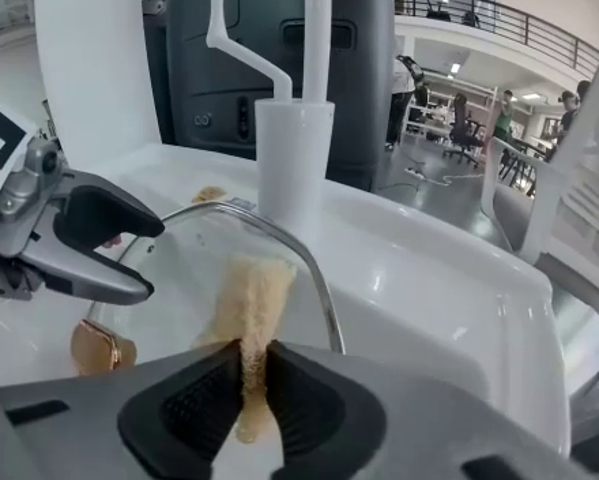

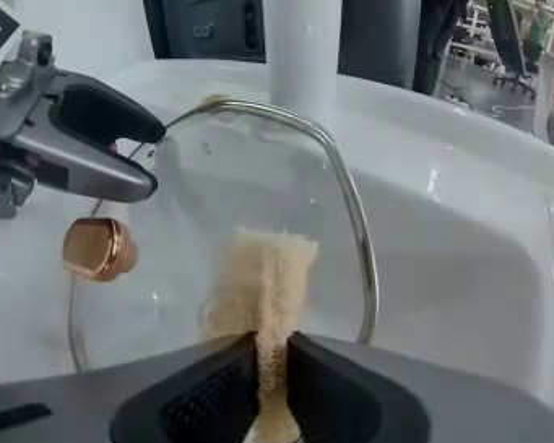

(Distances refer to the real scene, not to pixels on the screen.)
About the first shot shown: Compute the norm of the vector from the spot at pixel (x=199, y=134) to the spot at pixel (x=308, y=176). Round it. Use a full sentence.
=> The real-world distance between the spot at pixel (x=199, y=134) and the spot at pixel (x=308, y=176) is approximately 45 cm.
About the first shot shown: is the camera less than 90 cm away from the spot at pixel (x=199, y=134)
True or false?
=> true
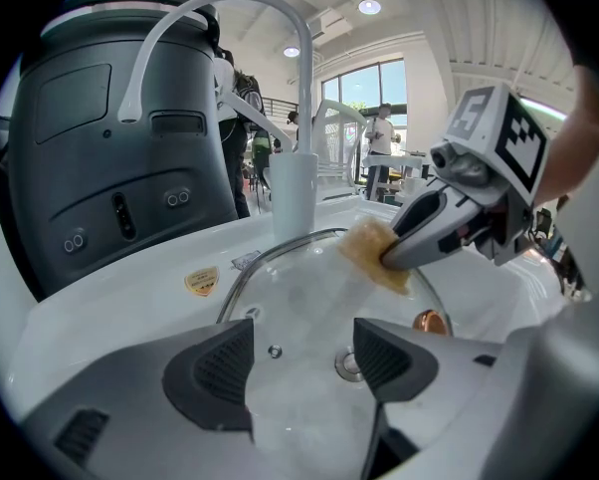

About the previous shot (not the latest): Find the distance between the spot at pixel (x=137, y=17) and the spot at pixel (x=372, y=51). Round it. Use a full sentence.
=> A string stretched from the spot at pixel (x=137, y=17) to the spot at pixel (x=372, y=51) would measure 49 cm.
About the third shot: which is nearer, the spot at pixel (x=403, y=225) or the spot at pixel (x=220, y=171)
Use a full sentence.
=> When the spot at pixel (x=403, y=225) and the spot at pixel (x=220, y=171) are compared by distance to the camera, the closer is the spot at pixel (x=403, y=225).
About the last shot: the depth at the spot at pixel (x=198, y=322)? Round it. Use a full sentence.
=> Seen from the camera, the spot at pixel (x=198, y=322) lies at a depth of 10 cm.
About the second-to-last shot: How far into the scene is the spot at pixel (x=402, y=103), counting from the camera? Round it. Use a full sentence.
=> The range from the camera to the spot at pixel (x=402, y=103) is 18 cm.
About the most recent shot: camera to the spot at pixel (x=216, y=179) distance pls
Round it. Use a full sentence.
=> As far as I can tell, the spot at pixel (x=216, y=179) is 34 cm from the camera.
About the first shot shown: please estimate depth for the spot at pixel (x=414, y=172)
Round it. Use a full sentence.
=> In camera coordinates, the spot at pixel (x=414, y=172) has a depth of 211 cm.
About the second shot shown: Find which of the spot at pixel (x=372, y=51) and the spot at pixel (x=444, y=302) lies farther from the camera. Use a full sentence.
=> Comparing the spot at pixel (x=372, y=51) with the spot at pixel (x=444, y=302), the object at greater depth is the spot at pixel (x=372, y=51).
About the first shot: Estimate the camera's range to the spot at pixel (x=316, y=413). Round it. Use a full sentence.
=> In camera coordinates, the spot at pixel (x=316, y=413) has a depth of 7 cm.
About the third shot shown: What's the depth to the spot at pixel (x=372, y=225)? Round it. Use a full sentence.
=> The distance between the lens and the spot at pixel (x=372, y=225) is 14 cm.
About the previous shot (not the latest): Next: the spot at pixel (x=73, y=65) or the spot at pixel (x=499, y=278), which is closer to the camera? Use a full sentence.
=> Of the spot at pixel (x=73, y=65) and the spot at pixel (x=499, y=278), nearest the camera position is the spot at pixel (x=499, y=278).
